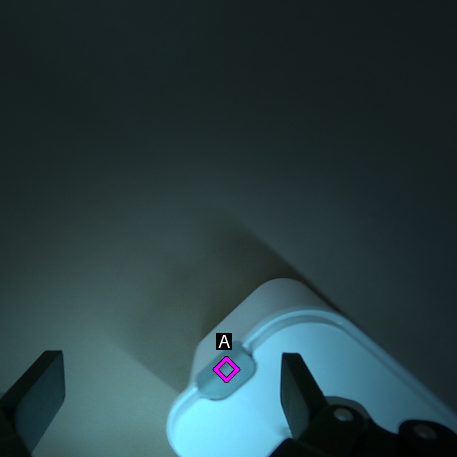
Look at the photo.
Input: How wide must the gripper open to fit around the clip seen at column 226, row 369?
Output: 3.6 centimeters.
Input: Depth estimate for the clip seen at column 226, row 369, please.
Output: 35.8 centimeters.
